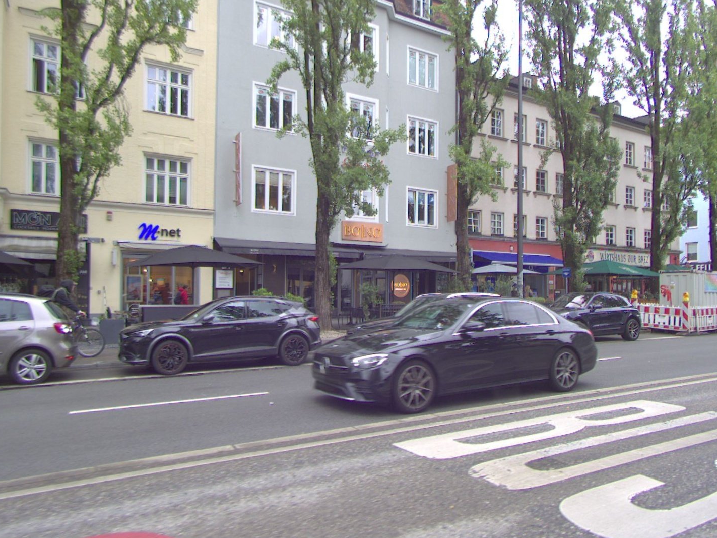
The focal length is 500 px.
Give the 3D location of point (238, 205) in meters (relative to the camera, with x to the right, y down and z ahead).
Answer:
(-5.44, -2.73, 22.35)

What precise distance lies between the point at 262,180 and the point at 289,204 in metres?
1.69

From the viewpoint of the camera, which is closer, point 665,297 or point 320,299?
point 320,299

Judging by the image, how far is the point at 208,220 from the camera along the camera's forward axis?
2165cm

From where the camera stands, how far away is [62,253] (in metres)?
13.5

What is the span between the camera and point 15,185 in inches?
711

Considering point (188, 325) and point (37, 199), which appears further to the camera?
point (37, 199)

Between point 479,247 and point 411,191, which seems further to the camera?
point 479,247

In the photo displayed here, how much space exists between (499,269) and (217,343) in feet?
59.9

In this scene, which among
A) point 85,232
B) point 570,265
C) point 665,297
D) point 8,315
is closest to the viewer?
point 8,315

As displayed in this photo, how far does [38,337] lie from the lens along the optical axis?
870 centimetres

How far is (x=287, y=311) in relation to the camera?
11.1 meters

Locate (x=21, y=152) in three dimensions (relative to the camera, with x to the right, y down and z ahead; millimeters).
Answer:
(-12522, -4165, 18196)

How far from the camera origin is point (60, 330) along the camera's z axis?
29.3ft

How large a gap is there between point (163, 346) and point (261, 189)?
19.3m

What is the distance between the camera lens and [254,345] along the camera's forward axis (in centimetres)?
1066

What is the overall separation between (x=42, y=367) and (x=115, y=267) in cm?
1176

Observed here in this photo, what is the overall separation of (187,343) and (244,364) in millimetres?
1250

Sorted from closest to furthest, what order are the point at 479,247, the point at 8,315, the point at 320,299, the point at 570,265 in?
the point at 8,315
the point at 320,299
the point at 570,265
the point at 479,247

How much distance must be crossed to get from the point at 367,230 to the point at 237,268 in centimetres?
739

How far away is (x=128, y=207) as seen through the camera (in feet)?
65.6

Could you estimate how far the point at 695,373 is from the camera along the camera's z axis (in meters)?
8.36

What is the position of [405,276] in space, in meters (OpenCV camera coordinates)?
(2.56, 0.39, 27.05)
